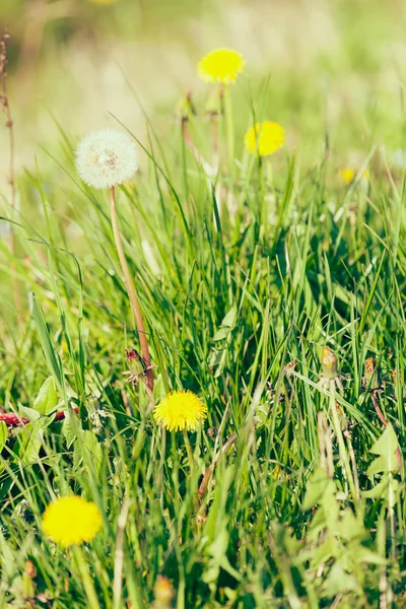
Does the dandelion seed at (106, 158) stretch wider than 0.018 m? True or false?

True.

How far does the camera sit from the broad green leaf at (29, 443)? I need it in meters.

0.741

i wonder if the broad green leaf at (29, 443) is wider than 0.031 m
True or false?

False.

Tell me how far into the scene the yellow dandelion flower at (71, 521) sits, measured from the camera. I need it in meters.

0.621

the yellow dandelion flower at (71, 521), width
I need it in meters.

0.035

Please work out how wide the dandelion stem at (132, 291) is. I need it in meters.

0.005

